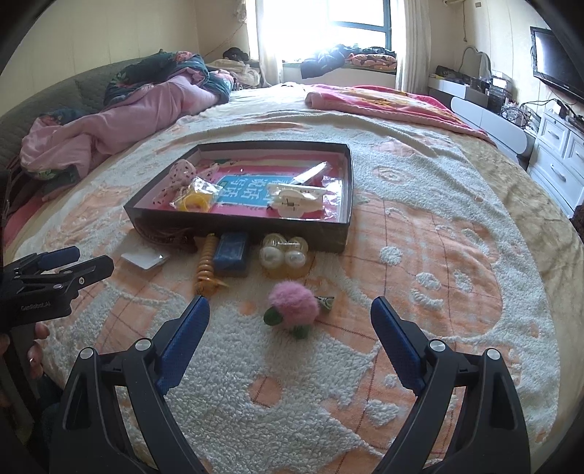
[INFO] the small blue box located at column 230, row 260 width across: 3.2cm
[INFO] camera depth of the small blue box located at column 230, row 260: 20.0cm
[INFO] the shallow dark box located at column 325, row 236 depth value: 21.4cm
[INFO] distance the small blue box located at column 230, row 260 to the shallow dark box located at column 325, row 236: 9.3cm
